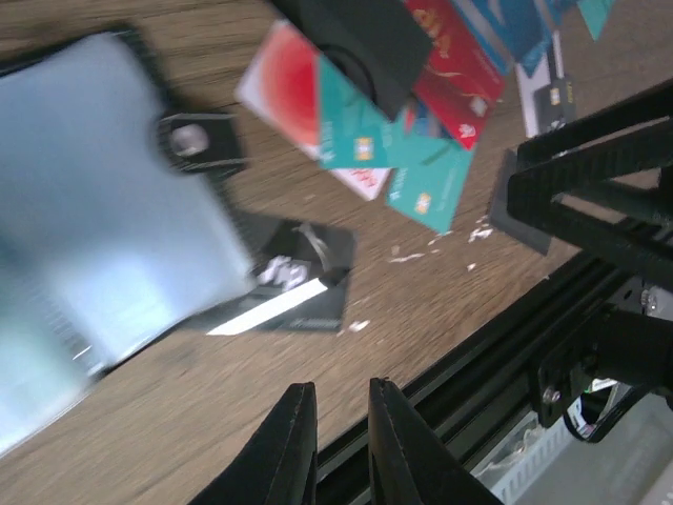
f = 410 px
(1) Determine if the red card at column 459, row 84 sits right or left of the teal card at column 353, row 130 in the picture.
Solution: Right
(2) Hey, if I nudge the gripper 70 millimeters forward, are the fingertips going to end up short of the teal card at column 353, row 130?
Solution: Yes
